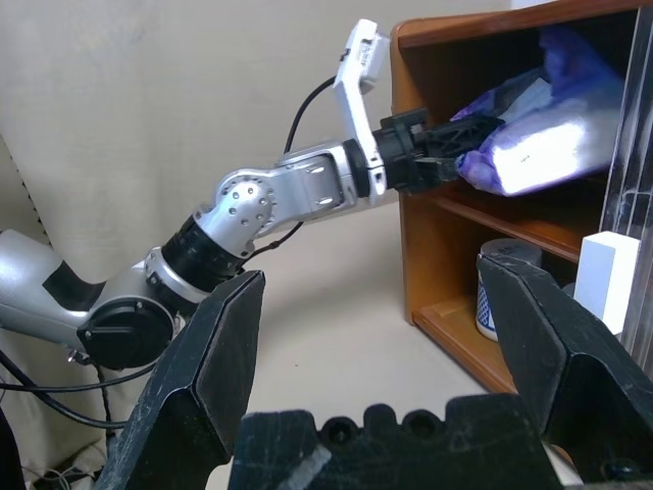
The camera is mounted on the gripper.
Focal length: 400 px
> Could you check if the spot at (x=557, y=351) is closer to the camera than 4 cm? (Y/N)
N
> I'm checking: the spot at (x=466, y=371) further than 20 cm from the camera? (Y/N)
Y
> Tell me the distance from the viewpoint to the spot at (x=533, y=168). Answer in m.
0.245
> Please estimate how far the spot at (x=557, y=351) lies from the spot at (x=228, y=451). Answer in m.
0.062
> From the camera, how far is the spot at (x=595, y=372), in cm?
6.5
